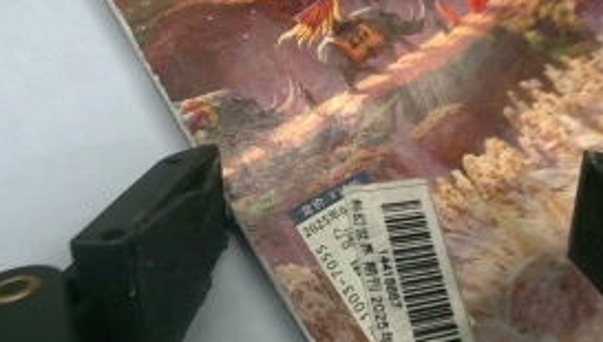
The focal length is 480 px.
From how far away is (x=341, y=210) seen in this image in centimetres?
10.3

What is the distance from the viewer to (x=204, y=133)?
109mm

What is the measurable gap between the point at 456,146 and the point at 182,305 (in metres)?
0.07

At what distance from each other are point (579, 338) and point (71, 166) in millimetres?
112

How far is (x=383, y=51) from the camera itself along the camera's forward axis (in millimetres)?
123

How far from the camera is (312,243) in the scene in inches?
3.89

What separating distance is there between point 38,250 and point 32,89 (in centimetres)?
4.0

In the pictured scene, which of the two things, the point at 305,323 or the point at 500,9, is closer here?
the point at 305,323

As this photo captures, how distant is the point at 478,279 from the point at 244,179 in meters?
0.05

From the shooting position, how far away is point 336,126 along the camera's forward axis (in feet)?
0.37

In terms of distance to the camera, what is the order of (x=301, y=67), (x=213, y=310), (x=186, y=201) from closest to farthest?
(x=186, y=201) → (x=213, y=310) → (x=301, y=67)

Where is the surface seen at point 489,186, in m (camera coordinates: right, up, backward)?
(0.044, -0.004, -0.108)

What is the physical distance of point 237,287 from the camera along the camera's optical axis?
10.0 centimetres

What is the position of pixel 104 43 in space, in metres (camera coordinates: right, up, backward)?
(-0.049, 0.032, -0.125)

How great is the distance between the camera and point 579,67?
0.13 metres

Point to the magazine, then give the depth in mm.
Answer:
(416, 84), 119 mm

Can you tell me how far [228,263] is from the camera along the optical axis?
0.333 ft

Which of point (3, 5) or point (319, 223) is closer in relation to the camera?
point (319, 223)
